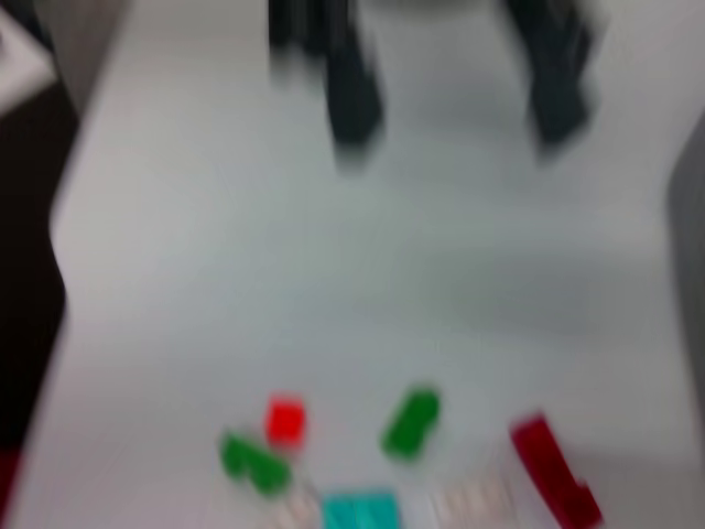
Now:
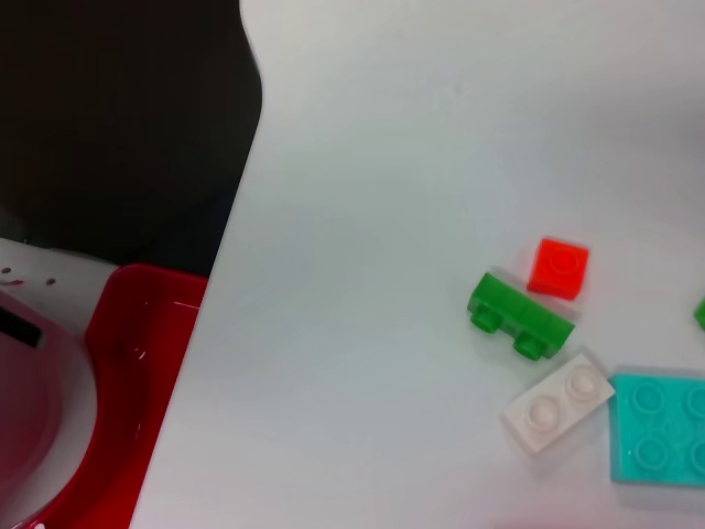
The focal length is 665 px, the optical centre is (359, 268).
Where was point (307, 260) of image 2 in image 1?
[100, 441]
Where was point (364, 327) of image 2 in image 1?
[143, 488]
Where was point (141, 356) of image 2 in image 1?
out of view
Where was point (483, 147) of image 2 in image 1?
[234, 340]
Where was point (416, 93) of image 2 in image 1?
[186, 305]
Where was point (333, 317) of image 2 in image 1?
[119, 483]
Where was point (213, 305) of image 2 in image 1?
[25, 486]
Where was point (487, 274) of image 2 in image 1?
[228, 435]
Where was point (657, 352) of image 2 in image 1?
[355, 475]
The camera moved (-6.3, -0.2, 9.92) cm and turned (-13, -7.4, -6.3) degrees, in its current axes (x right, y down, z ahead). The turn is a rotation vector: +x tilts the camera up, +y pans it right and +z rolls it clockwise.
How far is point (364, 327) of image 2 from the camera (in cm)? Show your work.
In image 1: (143, 488)
Lens distortion: small
Without the rotation = (143, 488) rotated by (13, 7.4, 6.3) degrees = (229, 307)
Shift in x = 229 − 364 = -135 px
Pixels from centre = 229 − 359 = -130 px
Depth = (focal length × move right − pixels from centre × move ahead) ÷ shift = (665 × (-6.3) − (-130) × 9.92) ÷ (-135) = (-4189.5 − (-1289.6)) ÷ (-135) = -2899.9 ÷ (-135) = 21.5 cm
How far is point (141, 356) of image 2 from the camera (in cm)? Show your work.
In image 1: out of view, so can't triangulate
Depth ≈ 72.4 cm
